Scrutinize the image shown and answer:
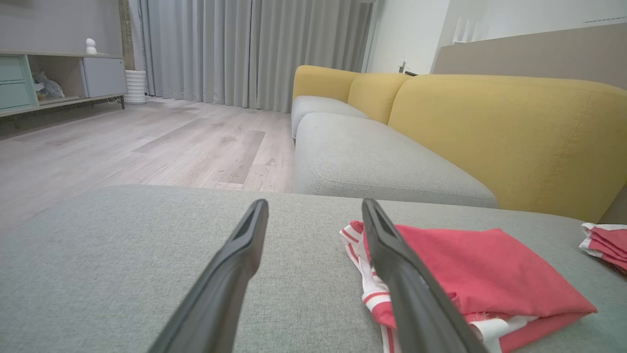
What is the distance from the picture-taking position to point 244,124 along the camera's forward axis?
8.052ft

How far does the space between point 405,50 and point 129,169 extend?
90.55 inches

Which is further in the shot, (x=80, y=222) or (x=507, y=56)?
(x=507, y=56)

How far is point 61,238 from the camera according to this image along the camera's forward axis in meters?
0.25

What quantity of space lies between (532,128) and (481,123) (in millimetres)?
193

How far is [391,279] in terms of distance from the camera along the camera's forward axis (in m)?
0.08

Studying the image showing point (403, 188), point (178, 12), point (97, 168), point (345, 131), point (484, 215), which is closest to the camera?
point (484, 215)

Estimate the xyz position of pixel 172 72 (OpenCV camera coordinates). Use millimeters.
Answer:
(-1929, -1566, 3227)

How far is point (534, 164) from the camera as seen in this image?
64.1cm

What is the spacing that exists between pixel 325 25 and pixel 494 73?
2668 millimetres

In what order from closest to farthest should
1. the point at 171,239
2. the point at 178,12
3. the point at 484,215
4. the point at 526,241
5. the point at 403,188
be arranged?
the point at 171,239 < the point at 526,241 < the point at 484,215 < the point at 403,188 < the point at 178,12

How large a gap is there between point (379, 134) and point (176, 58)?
3356 mm

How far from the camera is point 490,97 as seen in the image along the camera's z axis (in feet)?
2.69

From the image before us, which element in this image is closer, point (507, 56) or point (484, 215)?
point (484, 215)

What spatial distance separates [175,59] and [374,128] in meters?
3.25

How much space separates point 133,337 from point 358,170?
55.5 cm

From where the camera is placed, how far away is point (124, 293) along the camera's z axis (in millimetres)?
194

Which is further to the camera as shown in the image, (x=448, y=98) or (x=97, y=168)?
(x=97, y=168)

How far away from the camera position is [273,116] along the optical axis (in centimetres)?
309.2

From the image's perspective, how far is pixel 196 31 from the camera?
306.0 cm

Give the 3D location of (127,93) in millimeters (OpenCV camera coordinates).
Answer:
(-1896, -954, 2378)

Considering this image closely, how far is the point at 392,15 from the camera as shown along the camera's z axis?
2472 mm

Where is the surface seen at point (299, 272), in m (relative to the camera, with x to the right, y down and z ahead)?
(-0.014, 0.085, 0.237)
